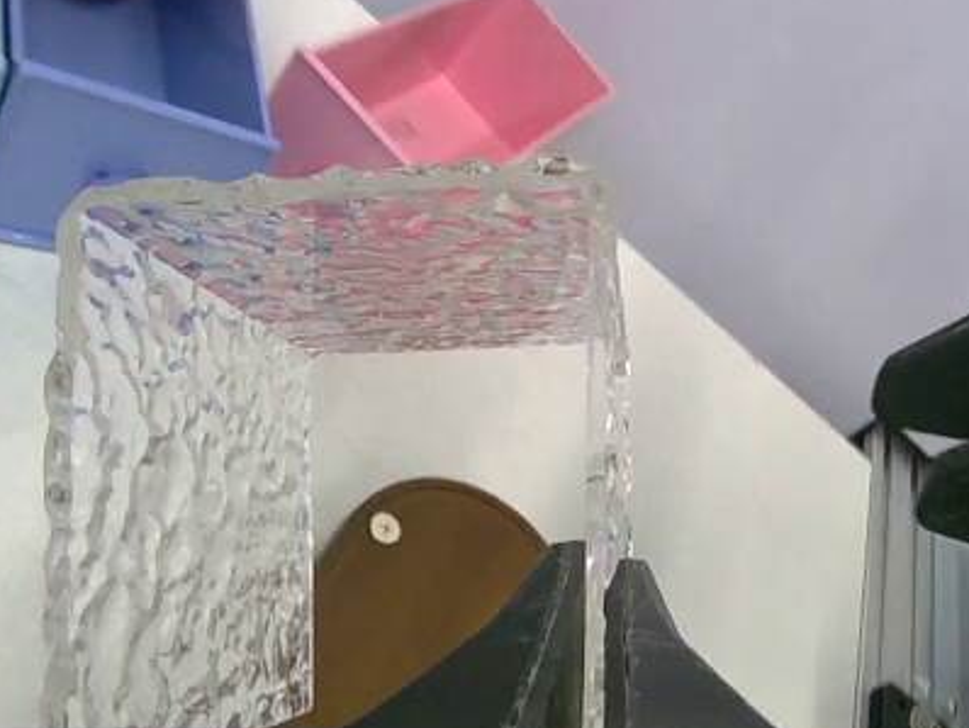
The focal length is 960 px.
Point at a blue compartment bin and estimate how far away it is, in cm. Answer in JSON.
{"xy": [135, 69], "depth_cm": 36.9}
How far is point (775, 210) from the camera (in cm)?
56.8
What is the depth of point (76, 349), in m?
0.143
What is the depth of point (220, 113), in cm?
33.6
